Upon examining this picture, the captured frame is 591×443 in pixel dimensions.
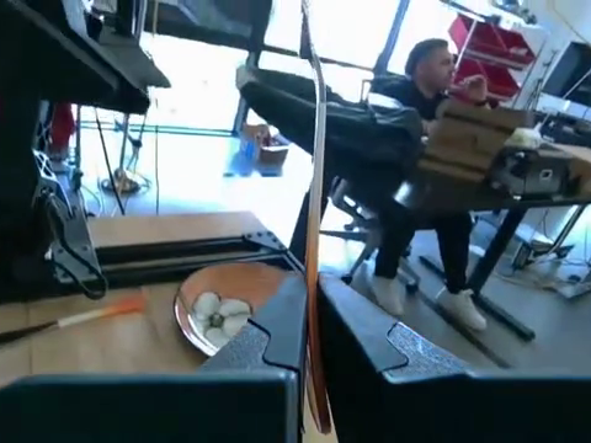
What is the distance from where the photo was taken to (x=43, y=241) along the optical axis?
45.9 centimetres

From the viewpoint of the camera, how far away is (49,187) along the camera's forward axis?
0.450 m

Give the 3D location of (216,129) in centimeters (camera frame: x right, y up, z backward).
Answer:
(-75.0, 86.4, -371.6)

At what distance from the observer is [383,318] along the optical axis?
7.7 centimetres

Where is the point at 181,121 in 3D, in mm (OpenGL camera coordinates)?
(-1024, 901, -3525)

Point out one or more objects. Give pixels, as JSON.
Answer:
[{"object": "person", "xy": [432, 71]}]

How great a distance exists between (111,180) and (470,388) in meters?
2.741

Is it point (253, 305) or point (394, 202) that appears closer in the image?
point (253, 305)

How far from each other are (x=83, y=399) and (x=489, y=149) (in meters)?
1.478

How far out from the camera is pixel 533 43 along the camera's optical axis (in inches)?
147.60

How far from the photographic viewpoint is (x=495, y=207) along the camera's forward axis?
4.067ft

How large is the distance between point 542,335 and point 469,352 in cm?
64.8

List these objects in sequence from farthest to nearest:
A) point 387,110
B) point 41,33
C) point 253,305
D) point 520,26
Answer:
1. point 520,26
2. point 387,110
3. point 253,305
4. point 41,33

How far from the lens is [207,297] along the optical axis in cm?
54.9

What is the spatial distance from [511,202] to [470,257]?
141.7 centimetres

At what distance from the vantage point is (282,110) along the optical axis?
1.279 m

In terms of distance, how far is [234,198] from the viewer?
282.8 cm

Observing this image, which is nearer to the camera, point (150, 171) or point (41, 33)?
point (41, 33)
